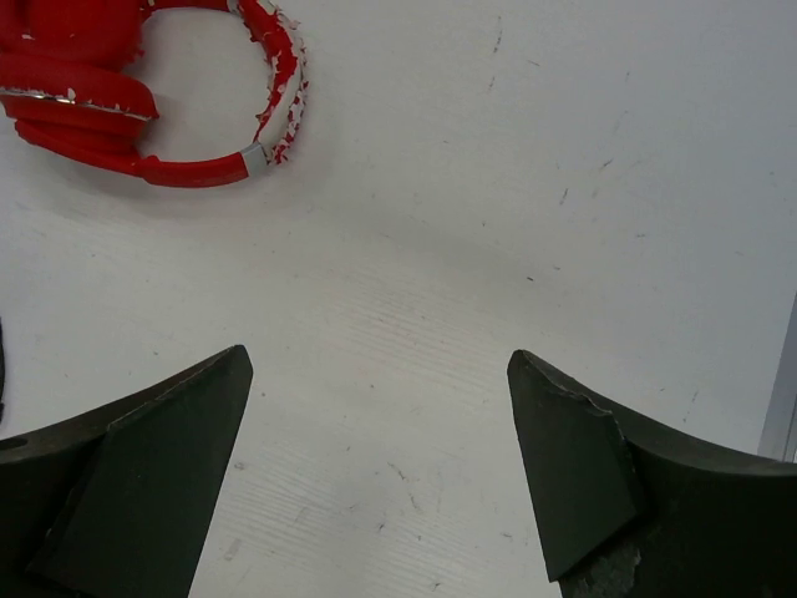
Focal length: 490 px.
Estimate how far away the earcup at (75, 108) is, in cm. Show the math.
Real size ≈ 4.8 cm
Endpoints: (71, 144), (81, 65)
Apparent size = √((81 - 71)² + (144 - 65)²) = 80 px
Depth = focal length · real size / apparent size = 490 · 4.8 / 80 = 29.4 cm
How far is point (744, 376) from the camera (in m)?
0.348
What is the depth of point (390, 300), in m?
0.343
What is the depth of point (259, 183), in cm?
35.1
